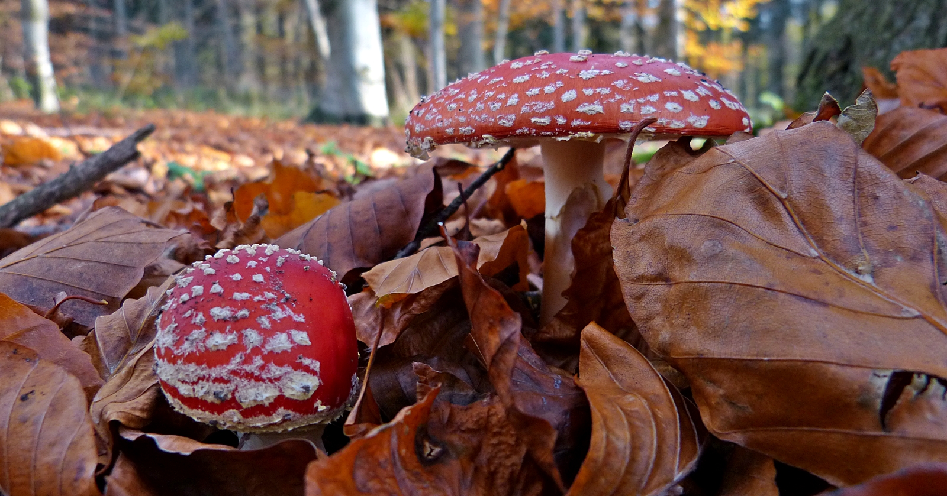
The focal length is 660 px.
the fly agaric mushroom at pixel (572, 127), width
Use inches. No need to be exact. 3 inches
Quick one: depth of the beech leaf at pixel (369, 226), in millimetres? 209 millimetres
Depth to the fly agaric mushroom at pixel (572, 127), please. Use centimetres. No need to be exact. 16 centimetres
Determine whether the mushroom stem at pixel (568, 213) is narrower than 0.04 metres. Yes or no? yes
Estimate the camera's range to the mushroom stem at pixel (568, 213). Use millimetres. 202 millimetres
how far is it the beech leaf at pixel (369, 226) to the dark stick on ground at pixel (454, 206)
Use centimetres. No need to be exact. 3 centimetres
